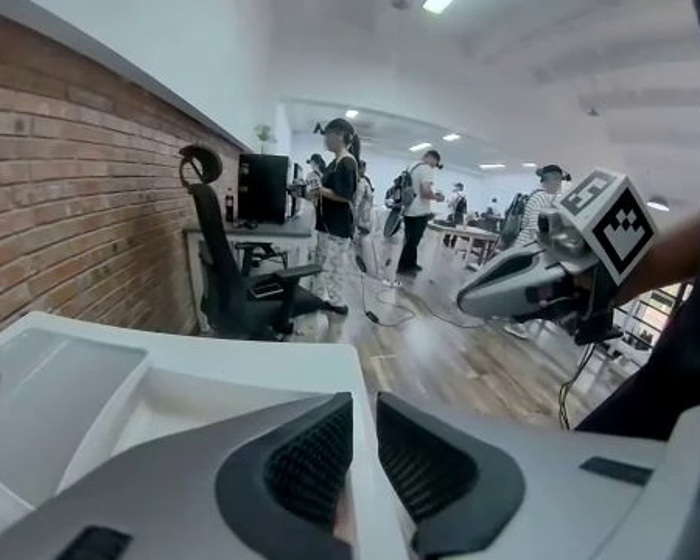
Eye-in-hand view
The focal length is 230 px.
At what distance from the camera does the surface at (291, 70) appear? In m, please.
2.18 metres
Does the camera see the surface at (406, 279) at a greater distance than the surface at (557, 374)? Answer yes or no.
yes
Find the real distance, not the image one, between the surface at (291, 70) and the surface at (557, 276). In m, please.
3.30 metres
quick q: the surface at (307, 207) under 4 metres from the cam? Answer yes or no.
yes
Q: distance between the surface at (307, 207) and the surface at (406, 279)? In m, please.
1.57 metres
Is it the case that the surface at (344, 100) lies farther from the camera than the surface at (198, 374)? Answer yes or no.
yes
So how far away from us is the surface at (557, 276) in this picture? In m, please.
0.16 metres
